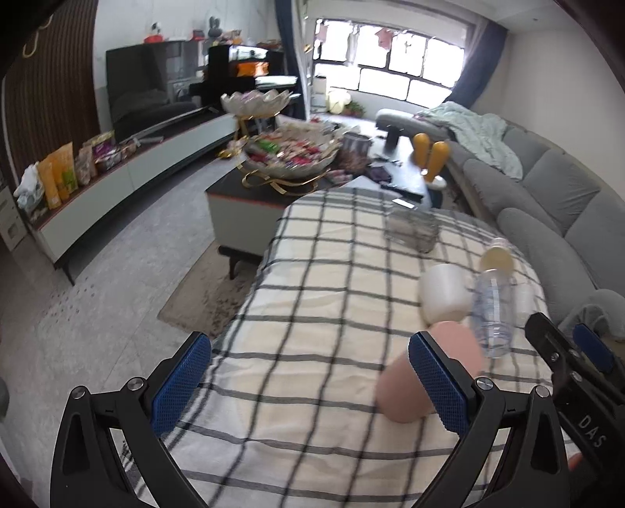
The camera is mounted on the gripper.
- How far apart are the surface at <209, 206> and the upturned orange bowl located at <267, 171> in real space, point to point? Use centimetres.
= can't see any upturned orange bowl
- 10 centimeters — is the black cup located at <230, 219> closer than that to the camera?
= black cup not visible
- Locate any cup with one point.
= <406, 385>
